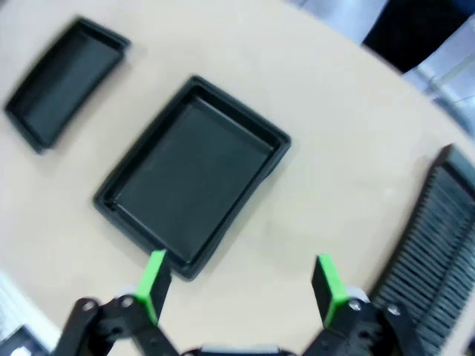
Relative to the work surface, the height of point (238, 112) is twenty-four millimetres.
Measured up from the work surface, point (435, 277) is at twenty-five millimetres.
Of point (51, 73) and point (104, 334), point (51, 73) is lower.
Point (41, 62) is twenty-three millimetres above the work surface.
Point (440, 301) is twenty-five millimetres above the work surface.
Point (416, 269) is twenty-four millimetres above the work surface.
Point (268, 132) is twenty-two millimetres above the work surface.
